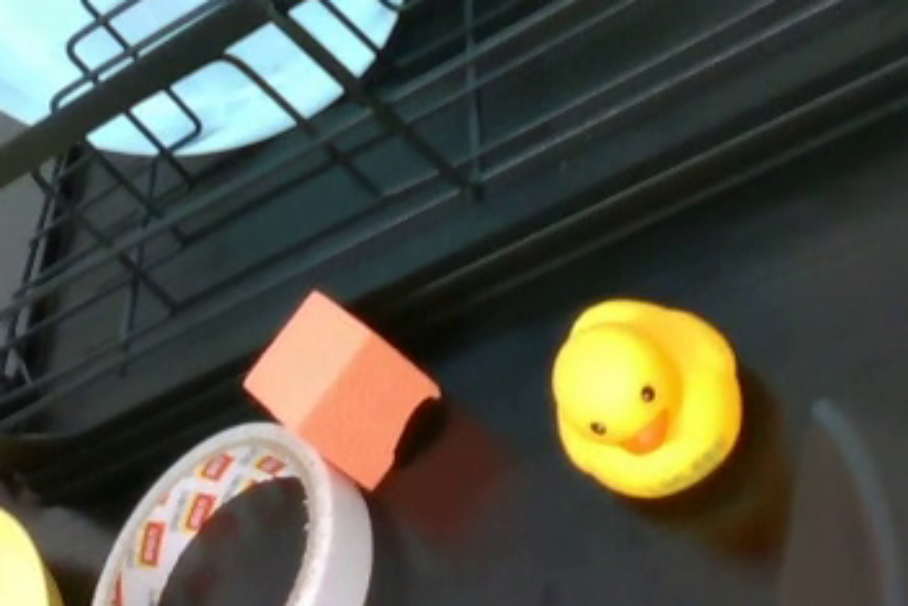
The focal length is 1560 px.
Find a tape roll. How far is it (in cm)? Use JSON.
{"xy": [248, 457], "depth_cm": 10.2}
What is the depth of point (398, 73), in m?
0.557
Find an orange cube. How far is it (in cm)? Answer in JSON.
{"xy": [328, 380], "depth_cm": 44.8}
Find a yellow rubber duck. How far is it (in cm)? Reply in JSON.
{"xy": [648, 406], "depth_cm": 37.8}
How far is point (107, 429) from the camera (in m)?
0.533
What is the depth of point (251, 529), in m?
0.093
